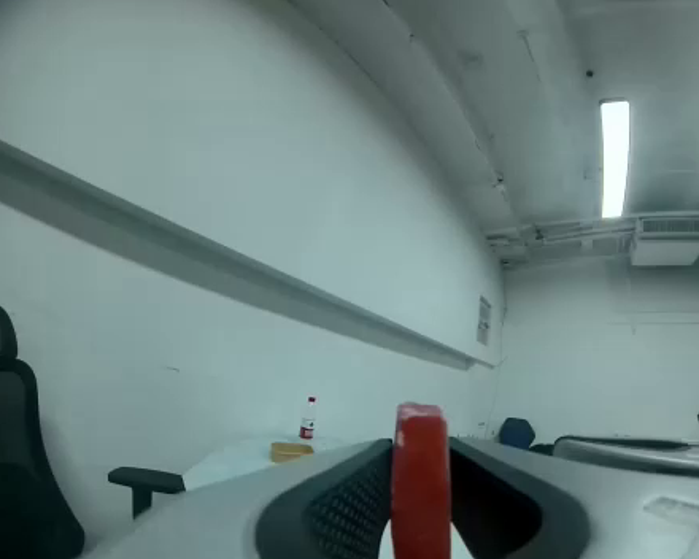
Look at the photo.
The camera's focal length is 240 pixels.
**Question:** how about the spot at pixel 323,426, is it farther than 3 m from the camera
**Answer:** No

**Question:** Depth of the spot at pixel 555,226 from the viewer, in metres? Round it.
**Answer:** 2.18 m

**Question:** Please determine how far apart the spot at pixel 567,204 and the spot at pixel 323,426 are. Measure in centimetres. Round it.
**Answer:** 306 cm

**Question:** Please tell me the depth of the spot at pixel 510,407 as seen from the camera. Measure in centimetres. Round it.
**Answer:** 232 cm

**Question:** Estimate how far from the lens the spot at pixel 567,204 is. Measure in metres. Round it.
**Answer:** 1.90 m

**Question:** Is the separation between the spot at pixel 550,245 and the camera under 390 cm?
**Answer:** Yes

